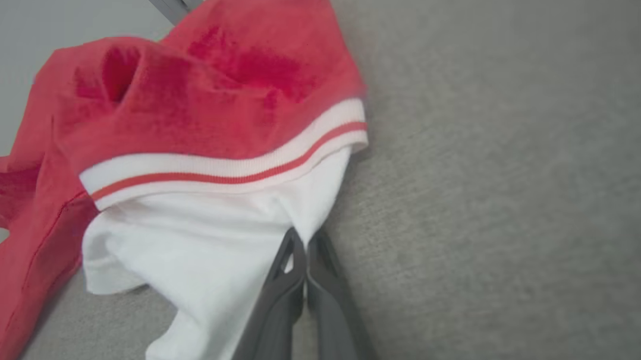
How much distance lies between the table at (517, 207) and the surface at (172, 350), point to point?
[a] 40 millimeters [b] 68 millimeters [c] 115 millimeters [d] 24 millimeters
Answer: c
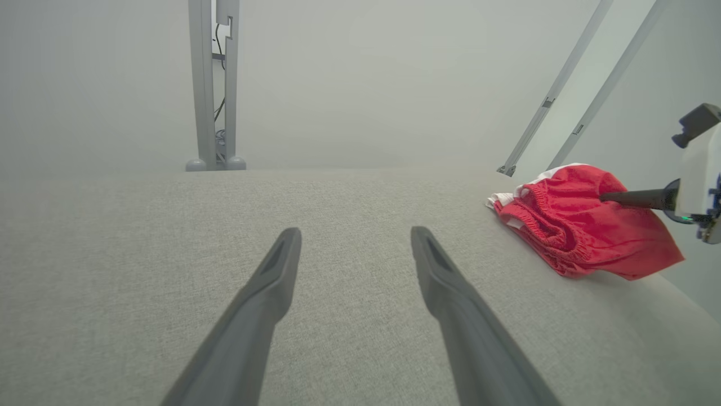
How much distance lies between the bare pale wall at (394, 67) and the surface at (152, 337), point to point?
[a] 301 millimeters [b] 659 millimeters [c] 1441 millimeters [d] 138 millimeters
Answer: b
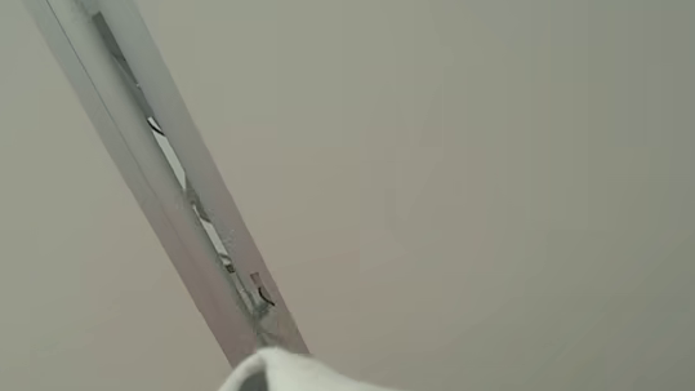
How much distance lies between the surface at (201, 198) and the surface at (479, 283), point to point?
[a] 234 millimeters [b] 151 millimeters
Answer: a
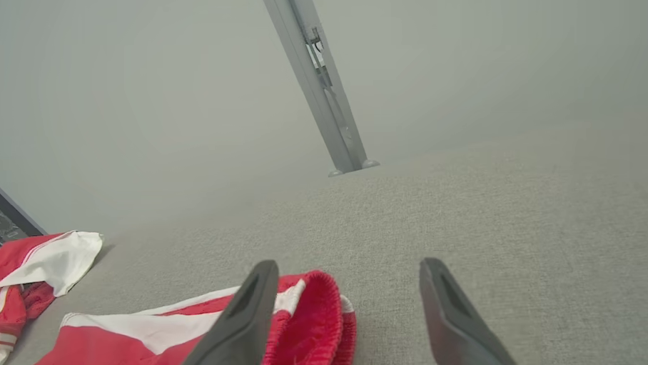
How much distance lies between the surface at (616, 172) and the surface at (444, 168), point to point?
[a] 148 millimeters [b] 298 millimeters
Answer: a
